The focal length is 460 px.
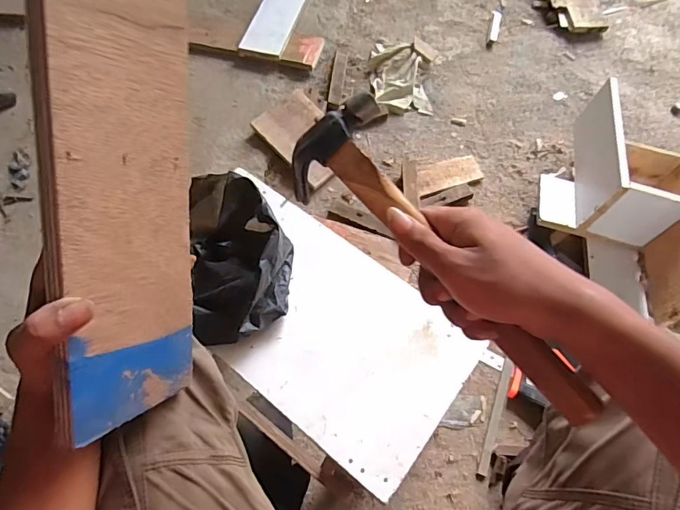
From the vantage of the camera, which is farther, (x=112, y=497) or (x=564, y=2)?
(x=564, y=2)

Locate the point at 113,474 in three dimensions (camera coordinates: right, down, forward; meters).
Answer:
(-0.166, 0.161, 0.335)

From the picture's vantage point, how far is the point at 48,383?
0.947ft

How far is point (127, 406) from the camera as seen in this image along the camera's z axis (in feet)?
1.058

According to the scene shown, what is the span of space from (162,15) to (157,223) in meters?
0.143

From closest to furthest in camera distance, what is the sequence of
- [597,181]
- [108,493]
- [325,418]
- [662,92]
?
[108,493] → [325,418] → [597,181] → [662,92]

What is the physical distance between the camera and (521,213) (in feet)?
3.161

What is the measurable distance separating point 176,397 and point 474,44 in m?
1.168

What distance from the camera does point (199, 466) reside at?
37.3 centimetres

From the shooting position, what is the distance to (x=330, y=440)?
510 mm

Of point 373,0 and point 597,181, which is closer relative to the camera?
point 597,181

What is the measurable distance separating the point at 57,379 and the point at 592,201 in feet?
2.905

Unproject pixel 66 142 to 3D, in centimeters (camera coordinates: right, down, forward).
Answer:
(-15.7, -6.5, 26.2)

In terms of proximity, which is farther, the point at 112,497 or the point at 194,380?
the point at 194,380

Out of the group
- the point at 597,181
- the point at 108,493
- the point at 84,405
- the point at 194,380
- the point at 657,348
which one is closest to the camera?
the point at 657,348

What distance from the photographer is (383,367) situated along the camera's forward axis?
21.69 inches

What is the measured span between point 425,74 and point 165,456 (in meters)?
1.049

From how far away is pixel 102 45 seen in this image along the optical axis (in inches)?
10.90

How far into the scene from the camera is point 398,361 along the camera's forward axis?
554 mm

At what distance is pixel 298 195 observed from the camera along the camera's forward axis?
96.9cm

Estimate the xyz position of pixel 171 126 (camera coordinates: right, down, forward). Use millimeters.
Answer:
(-122, -93, 331)

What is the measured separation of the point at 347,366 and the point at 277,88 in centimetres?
75.3

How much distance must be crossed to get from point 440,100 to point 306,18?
1.345ft
